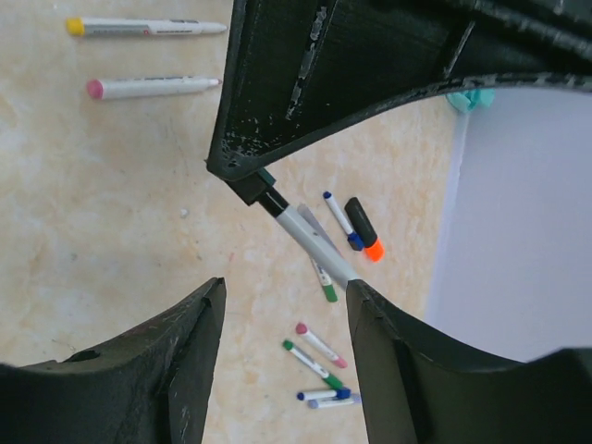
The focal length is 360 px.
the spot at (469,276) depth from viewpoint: 687 mm.
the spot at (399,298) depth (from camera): 620 mm.
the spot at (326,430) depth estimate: 510 mm.
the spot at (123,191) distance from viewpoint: 275 mm.
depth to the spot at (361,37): 103 mm.
